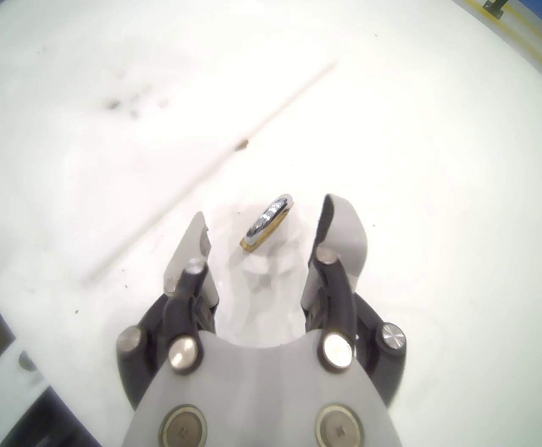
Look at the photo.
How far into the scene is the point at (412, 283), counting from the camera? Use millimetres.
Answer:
160 mm.
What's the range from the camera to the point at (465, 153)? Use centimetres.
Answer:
18.4 cm.
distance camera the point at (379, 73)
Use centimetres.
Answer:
19.9 cm.
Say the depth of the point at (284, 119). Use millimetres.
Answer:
185 mm.
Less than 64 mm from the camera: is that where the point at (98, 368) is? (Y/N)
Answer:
N.
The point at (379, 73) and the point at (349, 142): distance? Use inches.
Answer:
3.4 in.
